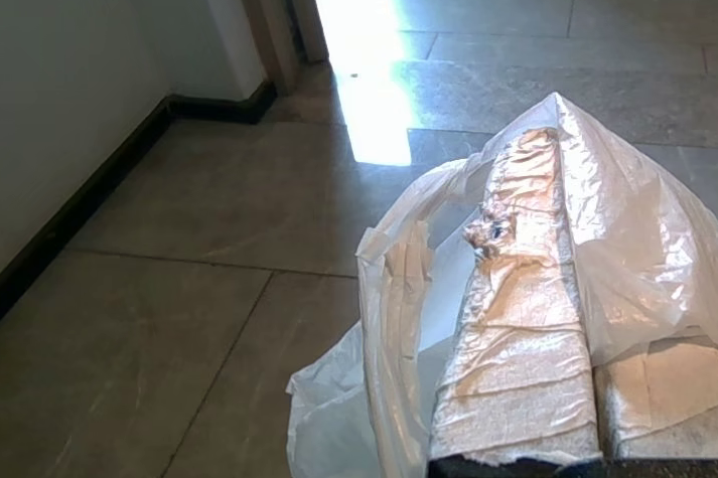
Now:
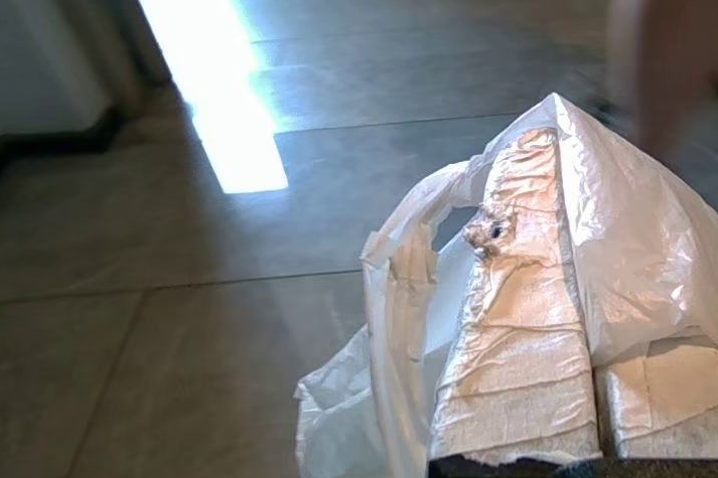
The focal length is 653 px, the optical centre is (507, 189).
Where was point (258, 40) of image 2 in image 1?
[410, 30]
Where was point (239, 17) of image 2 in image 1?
[396, 4]
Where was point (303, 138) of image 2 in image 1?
[441, 138]
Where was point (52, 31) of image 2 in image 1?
[228, 4]
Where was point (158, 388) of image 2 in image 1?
[271, 374]
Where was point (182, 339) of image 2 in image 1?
[300, 328]
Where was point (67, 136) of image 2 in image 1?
[226, 104]
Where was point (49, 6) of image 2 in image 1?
out of view
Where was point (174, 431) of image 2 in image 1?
[280, 422]
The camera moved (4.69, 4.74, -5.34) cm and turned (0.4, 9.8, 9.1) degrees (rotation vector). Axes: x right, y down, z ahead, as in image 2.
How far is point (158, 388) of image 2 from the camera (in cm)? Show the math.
Same point in image 1: (271, 374)
Lens distortion: small
Corrected for the turn = (271, 374) rotated by (-0.4, -9.8, -9.1) degrees = (171, 441)
Disparity in y = 441 − 388 = 53 px
Pixels from centre = 441 − 189 = 252 px
Depth = (focal length × move down − pixels from centre × move ahead) ÷ disparity = (653 × 4.74 − 252 × (-5.34)) ÷ 53 = (3095.22 − (-1345.68)) ÷ 53 = 4440.9 ÷ 53 = 83.8 cm
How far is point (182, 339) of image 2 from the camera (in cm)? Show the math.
Same point in image 1: (300, 328)
Lens distortion: small
Corrected for the turn = (300, 328) rotated by (-0.4, -9.8, -9.1) degrees = (196, 385)
Disparity in y = 385 − 339 = 46 px
Pixels from centre = 385 − 189 = 196 px
Depth = (focal length × move down − pixels from centre × move ahead) ÷ disparity = (653 × 4.74 − 196 × (-5.34)) ÷ 46 = (3095.22 − (-1046.64)) ÷ 46 = 4141.86 ÷ 46 = 90.0 cm
